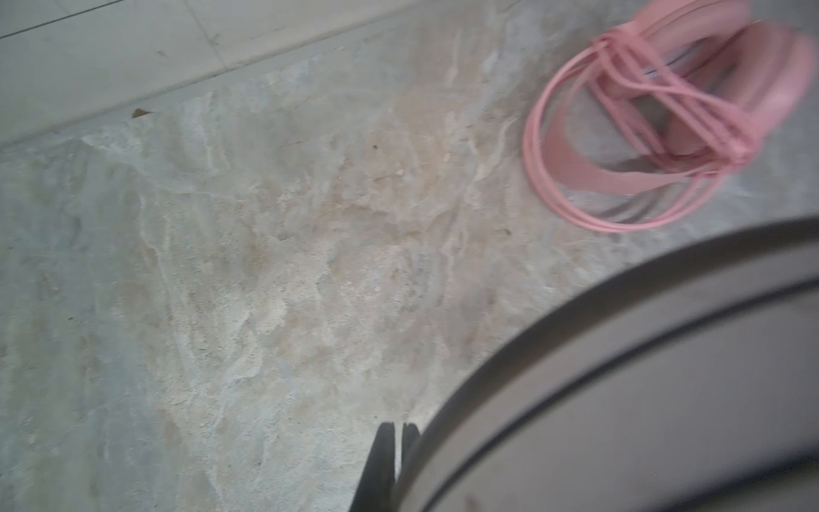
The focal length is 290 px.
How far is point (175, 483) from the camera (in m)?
0.255
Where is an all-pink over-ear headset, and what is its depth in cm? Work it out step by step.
Position in the image: (686, 43)
Endpoints: (603, 34), (726, 174)
Size in pixels = sqrt((726 - 603)^2 + (174 - 34)^2) = 186 px
Physical size: about 16.2 cm
Depth = focal length * physical size / size in pixels = 290 * 16.2 / 186 = 25.3 cm
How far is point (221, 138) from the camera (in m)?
0.319
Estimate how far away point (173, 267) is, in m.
0.292
